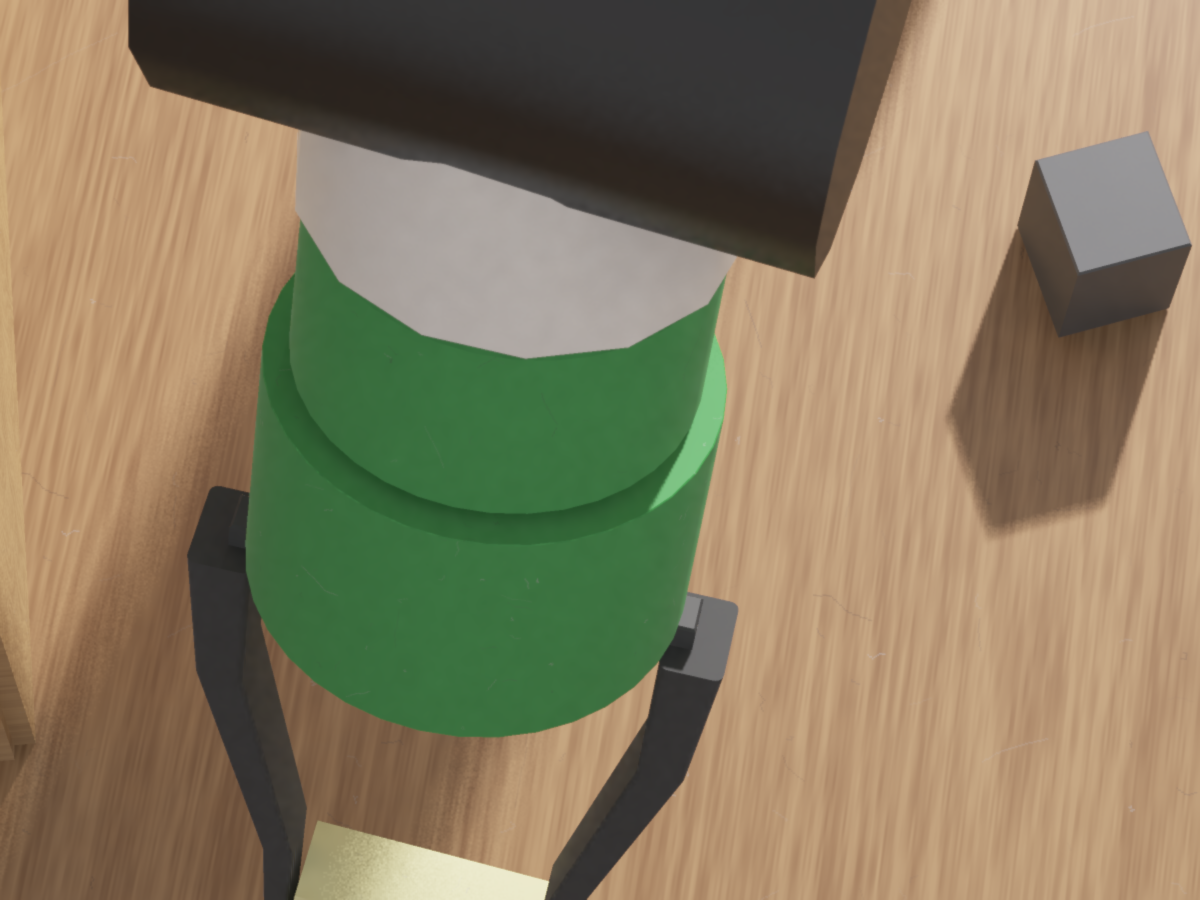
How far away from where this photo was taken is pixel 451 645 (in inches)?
28.42

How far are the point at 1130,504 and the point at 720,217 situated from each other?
0.382 m

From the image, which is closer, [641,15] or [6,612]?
[641,15]

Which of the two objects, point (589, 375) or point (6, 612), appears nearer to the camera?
point (589, 375)

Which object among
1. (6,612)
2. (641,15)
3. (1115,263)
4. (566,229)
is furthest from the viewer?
(1115,263)

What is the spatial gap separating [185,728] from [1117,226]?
0.806ft

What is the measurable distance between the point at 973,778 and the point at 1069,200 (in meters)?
0.137

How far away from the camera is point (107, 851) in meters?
0.946

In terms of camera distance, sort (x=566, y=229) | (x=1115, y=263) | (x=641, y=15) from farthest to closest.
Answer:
(x=1115, y=263), (x=566, y=229), (x=641, y=15)

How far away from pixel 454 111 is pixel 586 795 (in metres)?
0.360

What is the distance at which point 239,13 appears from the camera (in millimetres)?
615

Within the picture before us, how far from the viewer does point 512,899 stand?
847 millimetres

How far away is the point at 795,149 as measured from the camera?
60.3 cm

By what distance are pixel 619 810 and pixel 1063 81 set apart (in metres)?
0.298

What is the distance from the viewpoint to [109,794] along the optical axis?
0.951 m

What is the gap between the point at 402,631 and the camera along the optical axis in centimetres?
72.2

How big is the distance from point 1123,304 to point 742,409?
0.309 ft

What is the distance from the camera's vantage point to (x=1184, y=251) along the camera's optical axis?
97.2cm

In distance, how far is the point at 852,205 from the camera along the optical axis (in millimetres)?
1012

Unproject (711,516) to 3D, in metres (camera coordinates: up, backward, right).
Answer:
(-0.016, -0.981, 0.026)

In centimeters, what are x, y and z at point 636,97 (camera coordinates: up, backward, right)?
(5.1, -60.4, 0.5)

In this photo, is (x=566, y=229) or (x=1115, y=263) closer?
(x=566, y=229)

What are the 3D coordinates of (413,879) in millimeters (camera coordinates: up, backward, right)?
(-87, -846, -38)
